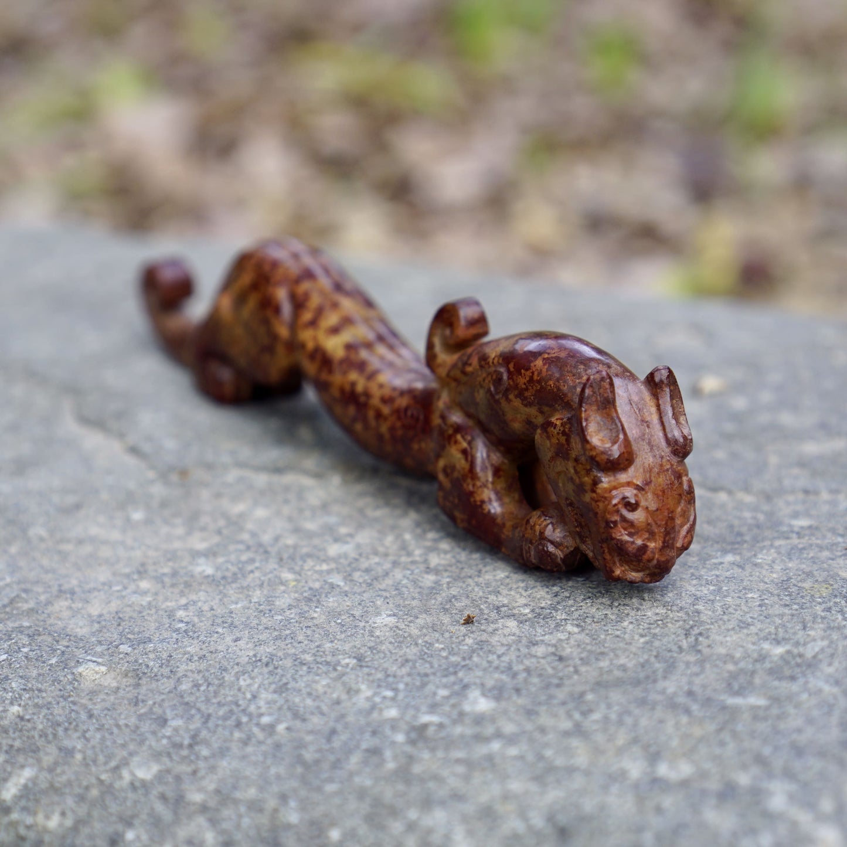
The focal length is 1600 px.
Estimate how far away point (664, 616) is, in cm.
23.6
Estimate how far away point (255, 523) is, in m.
0.275
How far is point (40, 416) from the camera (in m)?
0.320
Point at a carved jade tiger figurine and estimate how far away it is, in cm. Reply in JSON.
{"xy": [460, 408], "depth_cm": 25.7}
